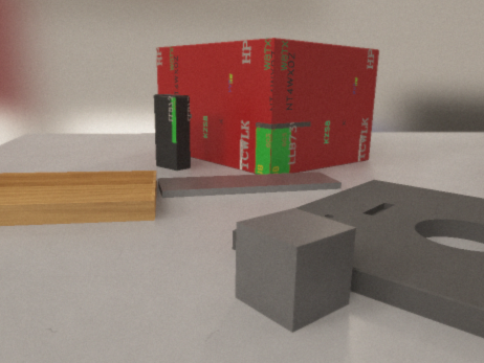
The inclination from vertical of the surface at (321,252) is 0°.
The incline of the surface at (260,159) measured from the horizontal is 90°.
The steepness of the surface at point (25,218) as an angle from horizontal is 90°.
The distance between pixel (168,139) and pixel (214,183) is 7.6 cm.
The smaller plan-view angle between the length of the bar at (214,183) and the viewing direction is 75°.
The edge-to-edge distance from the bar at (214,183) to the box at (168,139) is 4.1 cm.
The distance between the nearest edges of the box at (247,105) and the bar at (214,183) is 0.6 cm.
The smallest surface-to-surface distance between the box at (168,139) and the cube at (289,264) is 19.2 cm.
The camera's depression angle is 13°.
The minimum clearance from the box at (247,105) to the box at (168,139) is 2.8 cm.
